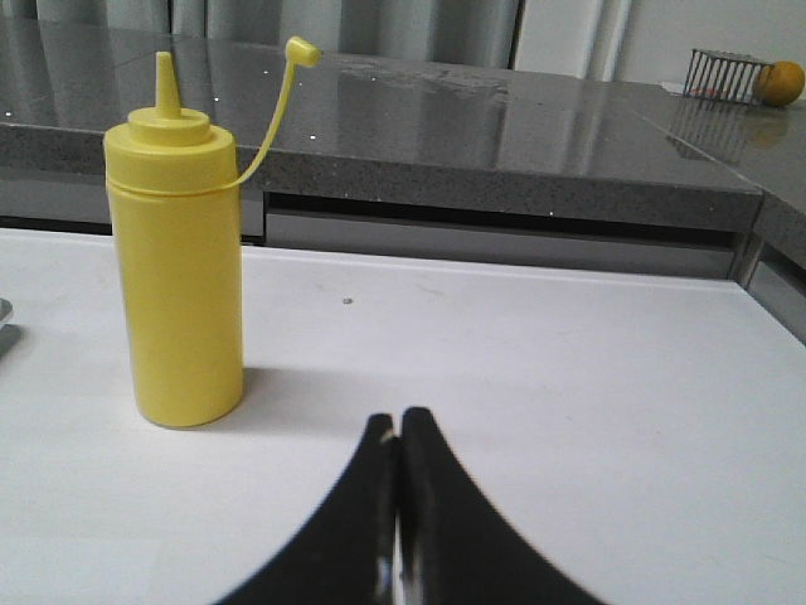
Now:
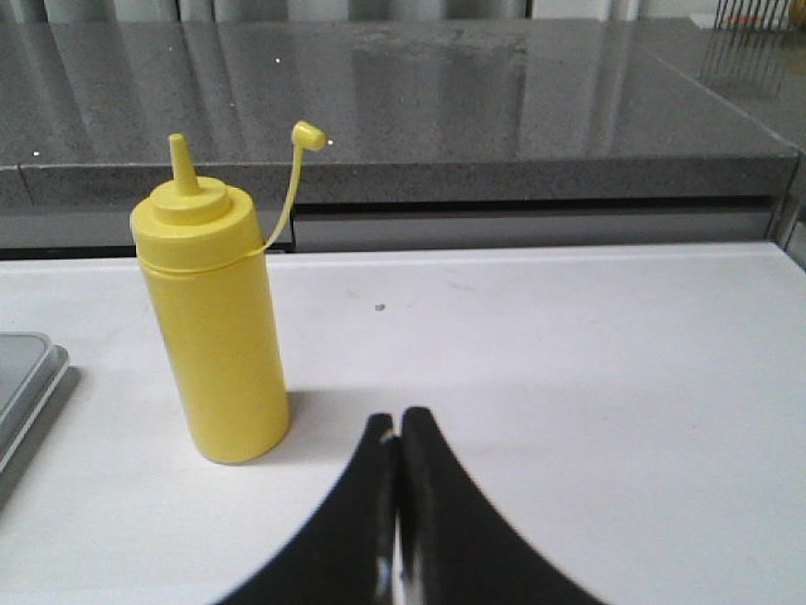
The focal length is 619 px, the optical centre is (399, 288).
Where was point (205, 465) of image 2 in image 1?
[147, 428]
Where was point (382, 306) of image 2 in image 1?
[349, 300]
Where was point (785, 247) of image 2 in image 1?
[746, 287]
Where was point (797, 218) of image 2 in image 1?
[759, 258]
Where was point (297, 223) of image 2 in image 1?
[270, 217]
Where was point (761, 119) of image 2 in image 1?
[728, 164]
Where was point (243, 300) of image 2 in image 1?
[212, 239]
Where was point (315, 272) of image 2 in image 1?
[284, 264]
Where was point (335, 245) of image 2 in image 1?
[307, 241]
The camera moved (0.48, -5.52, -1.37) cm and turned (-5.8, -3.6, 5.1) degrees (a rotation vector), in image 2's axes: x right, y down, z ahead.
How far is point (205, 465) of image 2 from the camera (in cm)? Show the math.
Match in image 1: (147, 428)
Lens distortion: small
With the camera's turn undone = (147, 428) rotated by (5.8, 3.6, -5.1) degrees = (206, 380)
Parallax in y = 380 − 465 = -85 px
Pixels from centre = 380 − 288 = 92 px
Depth = (focal length × move down − pixels from centre × move ahead) ÷ parallax = (619 × (-5.52) − 92 × (-1.37)) ÷ (-85) = (-3416.88 − (-126.04)) ÷ (-85) = -3290.84 ÷ (-85) = 38.7 cm
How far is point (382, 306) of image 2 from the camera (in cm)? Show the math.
Match in image 1: (349, 300)
Lens distortion: small
With the camera's turn undone = (349, 300) rotated by (5.8, 3.6, -5.1) degrees = (386, 240)
Parallax in y = 240 − 306 = -66 px
Pixels from centre = 240 − 288 = -48 px
Depth = (focal length × move down − pixels from centre × move ahead) ÷ parallax = (619 × (-5.52) − (-48) × (-1.37)) ÷ (-66) = (-3416.88 − 65.76) ÷ (-66) = -3482.64 ÷ (-66) = 52.8 cm
